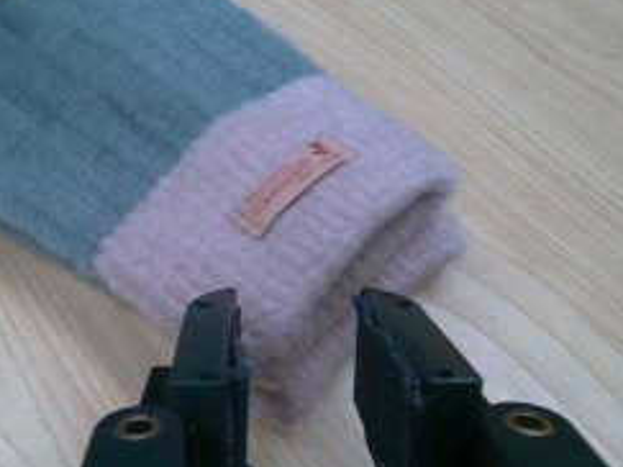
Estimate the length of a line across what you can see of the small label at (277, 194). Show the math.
True size ≈ 3.0 cm
Edges: (241, 225), (337, 143)
Size in pixels = √((337 - 241)² + (225 - 143)²) = 126 px
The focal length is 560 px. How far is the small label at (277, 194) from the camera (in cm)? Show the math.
Depth = focal length × true size / size in pixels = 560 × 3.0 / 126 = 13.3 cm
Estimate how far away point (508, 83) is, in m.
0.195
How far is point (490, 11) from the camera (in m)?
0.209
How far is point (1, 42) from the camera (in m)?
0.169
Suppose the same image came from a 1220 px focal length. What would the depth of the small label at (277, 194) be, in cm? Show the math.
Depth = focal length × true size / size in pixels = 1220 × 3.0 / 126 = 29.0 cm
